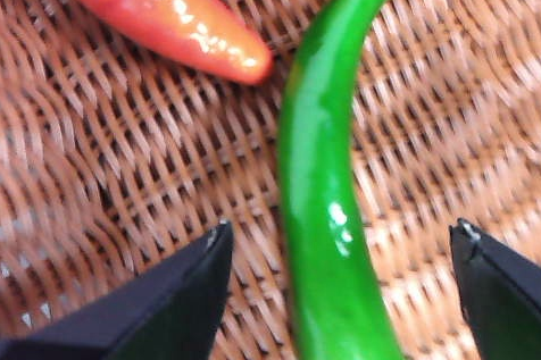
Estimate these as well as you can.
Please give the three-axis offset from the jaws to the pepper at pixel (332, 212).
=> You'd move 0.3cm left, 0.1cm up and 1.1cm forward.
